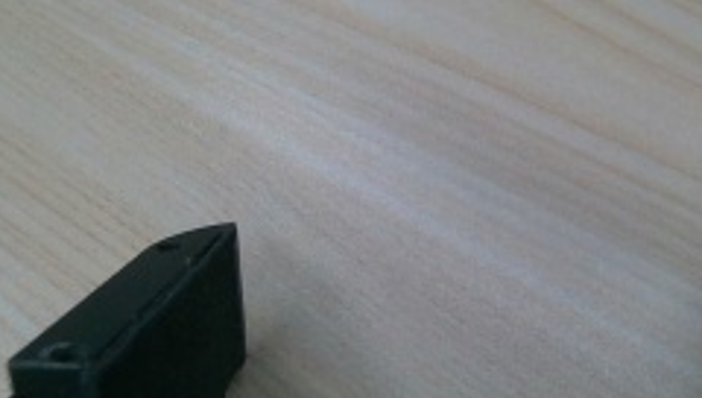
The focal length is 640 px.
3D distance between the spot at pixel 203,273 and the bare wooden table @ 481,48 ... 8.0 cm
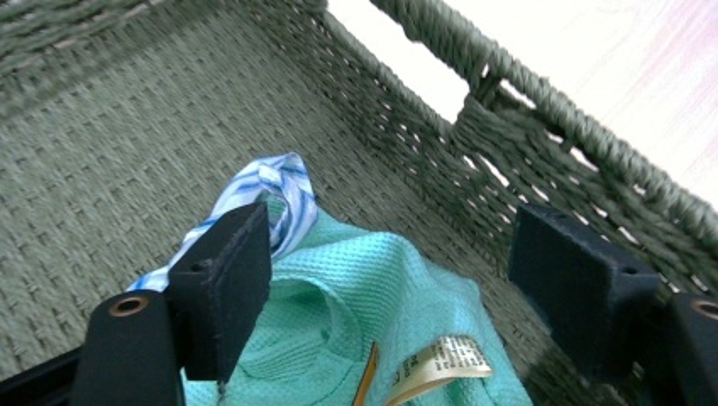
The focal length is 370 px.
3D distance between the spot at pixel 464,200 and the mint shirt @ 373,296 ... 6.9 cm
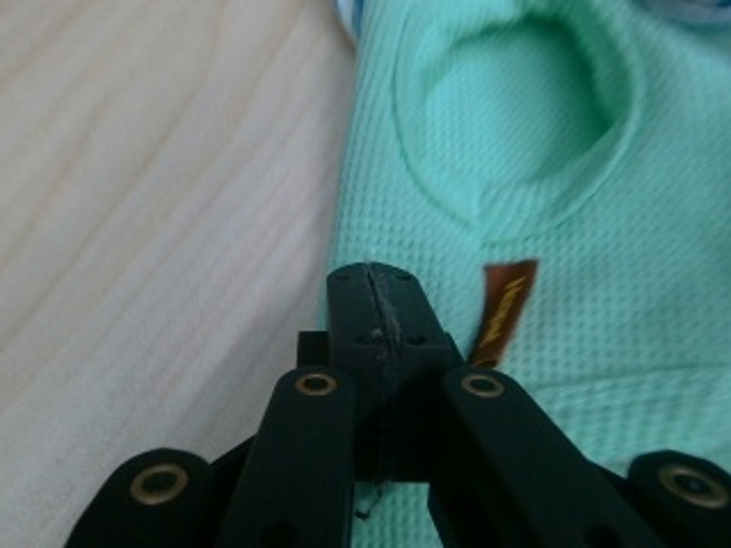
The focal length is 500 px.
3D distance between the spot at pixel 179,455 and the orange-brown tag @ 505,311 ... 6.7 cm
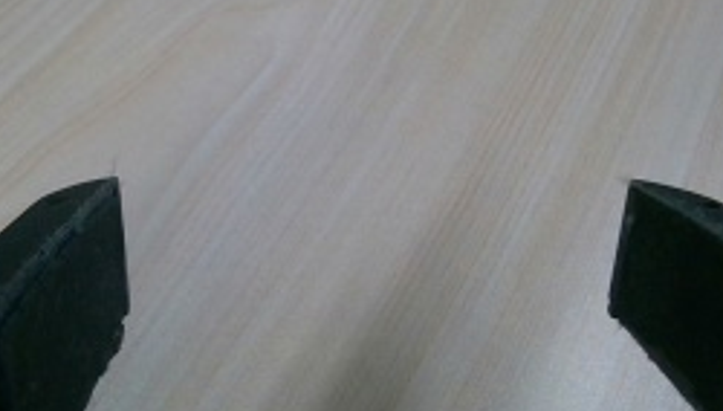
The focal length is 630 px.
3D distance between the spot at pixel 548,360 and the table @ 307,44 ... 11.4 cm
